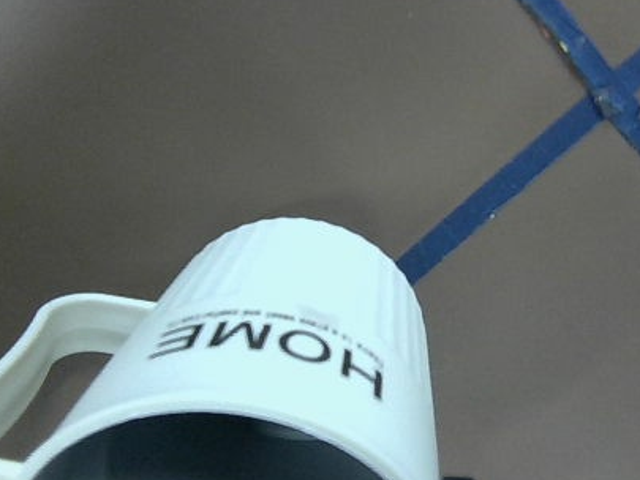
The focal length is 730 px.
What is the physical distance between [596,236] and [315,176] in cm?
9.1

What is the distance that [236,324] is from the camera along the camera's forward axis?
0.137 meters

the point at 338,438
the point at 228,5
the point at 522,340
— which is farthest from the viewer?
the point at 522,340

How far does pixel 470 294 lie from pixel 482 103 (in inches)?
2.36

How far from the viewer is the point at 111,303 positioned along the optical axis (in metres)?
0.212

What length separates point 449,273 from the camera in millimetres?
228

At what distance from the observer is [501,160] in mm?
219

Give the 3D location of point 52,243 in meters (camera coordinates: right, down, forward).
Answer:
(-0.078, 0.001, 0.220)

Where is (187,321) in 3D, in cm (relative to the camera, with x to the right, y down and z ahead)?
(-2.5, 1.6, 14.1)

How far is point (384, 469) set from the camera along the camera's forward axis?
4.69 inches

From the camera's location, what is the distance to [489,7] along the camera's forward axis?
207 mm

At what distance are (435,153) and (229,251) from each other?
73 mm

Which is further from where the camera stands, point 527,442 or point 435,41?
point 527,442

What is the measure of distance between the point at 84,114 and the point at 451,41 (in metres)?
0.105

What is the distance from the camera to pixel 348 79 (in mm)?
211

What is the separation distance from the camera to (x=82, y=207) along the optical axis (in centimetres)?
21.7

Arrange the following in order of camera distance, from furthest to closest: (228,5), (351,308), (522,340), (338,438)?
(522,340), (228,5), (351,308), (338,438)

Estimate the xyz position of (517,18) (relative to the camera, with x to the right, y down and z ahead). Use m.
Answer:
(0.057, -0.064, 0.208)

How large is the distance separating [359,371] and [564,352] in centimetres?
12.8

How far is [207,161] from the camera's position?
0.706 feet

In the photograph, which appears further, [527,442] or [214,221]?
[527,442]

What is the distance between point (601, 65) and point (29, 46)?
0.161 m

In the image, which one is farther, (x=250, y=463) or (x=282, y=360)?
(x=250, y=463)
